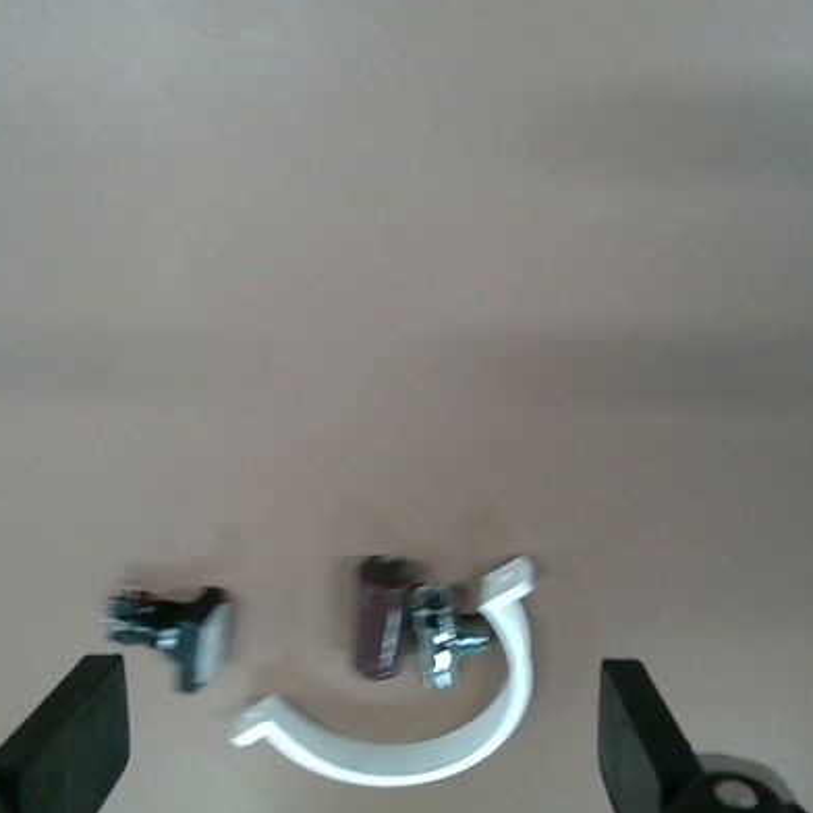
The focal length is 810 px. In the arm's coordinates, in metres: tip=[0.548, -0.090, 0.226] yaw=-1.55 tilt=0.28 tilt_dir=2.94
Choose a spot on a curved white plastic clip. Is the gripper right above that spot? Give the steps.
Curved white plastic clip: pixel (353, 762)
Spot straight below the gripper: (421, 356)
Error right in the image ≈ -0.042 m
Error up in the image ≈ -0.249 m
Image right, in the arm's axes = (cos(yaw), sin(yaw)) = (cos(-1.55), sin(-1.55)) = (0.021, -1.000)
Image up, in the arm's axes = (-sin(yaw), cos(yaw)) = (1.000, 0.021)
Move = error right × image right + error up × image up = -0.042 × (0.021, -1.000) + (-0.249) × (1.000, 0.021) = (-0.250, 0.037) m
Target = tip + move = (0.548, -0.090) + (-0.250, 0.037) = (0.298, -0.053) m
Length of the move = √((-0.250)² + 0.037²) = 0.253 m
Lined up (within 0.02 m)? 0.253 ≥ 0.02, so no
